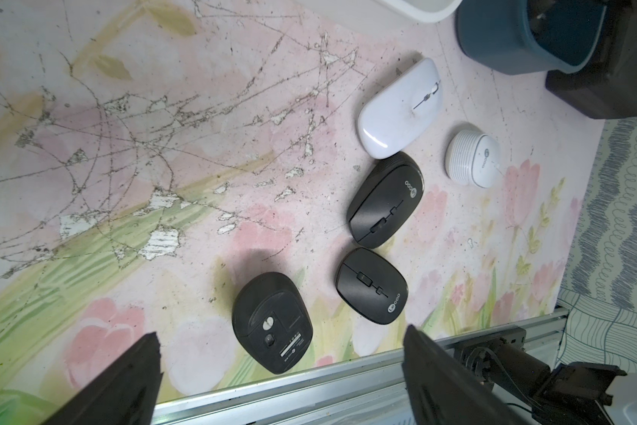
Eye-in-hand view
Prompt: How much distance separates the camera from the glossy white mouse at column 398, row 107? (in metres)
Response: Around 0.233 metres.

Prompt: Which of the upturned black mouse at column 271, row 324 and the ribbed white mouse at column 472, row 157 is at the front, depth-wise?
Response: The upturned black mouse.

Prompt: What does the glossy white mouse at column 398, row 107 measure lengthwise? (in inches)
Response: Around 4.0 inches.

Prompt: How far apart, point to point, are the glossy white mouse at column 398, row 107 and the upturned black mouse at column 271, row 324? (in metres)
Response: Around 0.209 metres.

